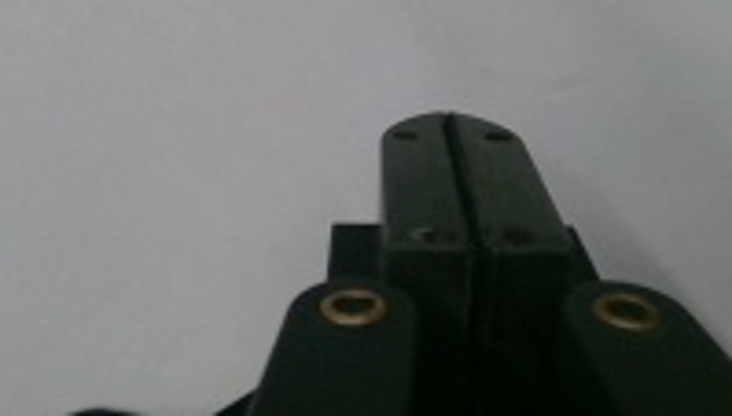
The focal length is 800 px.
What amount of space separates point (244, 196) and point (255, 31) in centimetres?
3.5

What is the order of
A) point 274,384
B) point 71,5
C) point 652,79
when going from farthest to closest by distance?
point 71,5 > point 652,79 > point 274,384

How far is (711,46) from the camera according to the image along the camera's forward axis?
143mm

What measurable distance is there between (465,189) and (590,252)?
5.7 cm

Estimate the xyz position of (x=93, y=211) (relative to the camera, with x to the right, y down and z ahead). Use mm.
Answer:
(-51, 0, 150)

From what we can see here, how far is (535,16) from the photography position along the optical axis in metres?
0.150

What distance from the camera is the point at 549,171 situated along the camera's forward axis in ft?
0.458

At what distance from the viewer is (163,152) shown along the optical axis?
15.2 cm

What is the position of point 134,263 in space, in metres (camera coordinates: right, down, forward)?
(-0.042, 0.010, 0.146)

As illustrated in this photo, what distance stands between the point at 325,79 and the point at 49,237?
2.34 inches

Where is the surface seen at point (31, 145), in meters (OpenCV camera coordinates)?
(-0.066, -0.013, 0.157)

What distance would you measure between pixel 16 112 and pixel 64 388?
0.057m

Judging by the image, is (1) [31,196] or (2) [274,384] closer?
(2) [274,384]

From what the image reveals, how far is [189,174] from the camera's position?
0.491 ft

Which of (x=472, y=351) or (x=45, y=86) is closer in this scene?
(x=472, y=351)

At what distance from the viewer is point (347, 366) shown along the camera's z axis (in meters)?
0.062

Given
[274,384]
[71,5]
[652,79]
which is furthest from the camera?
[71,5]

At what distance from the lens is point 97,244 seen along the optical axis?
0.148 m

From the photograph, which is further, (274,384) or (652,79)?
(652,79)

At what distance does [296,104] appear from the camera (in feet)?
0.497

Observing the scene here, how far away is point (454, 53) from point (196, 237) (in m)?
0.059

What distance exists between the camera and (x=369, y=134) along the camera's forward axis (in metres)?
0.147
